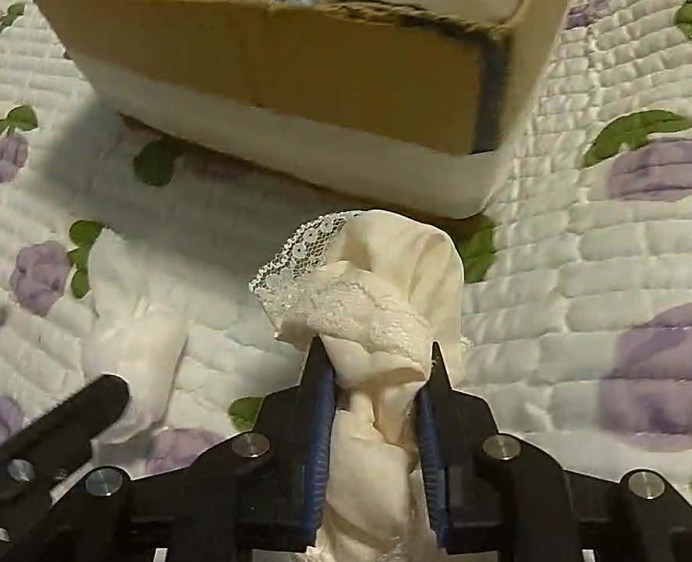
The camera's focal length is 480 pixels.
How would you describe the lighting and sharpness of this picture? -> Dim and uneven, slightly soft
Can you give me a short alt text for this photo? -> A robotic gripper holds a lace-trimmed cream cloth above a floral quilt, with a cardboard box nearby.
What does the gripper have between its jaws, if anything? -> Cream fabric with lace trim
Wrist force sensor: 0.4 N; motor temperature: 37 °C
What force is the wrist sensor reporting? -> The wrist force sensor reports 0.4 N.
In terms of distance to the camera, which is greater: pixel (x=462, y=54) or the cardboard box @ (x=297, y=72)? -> The cardboard box @ (x=297, y=72).
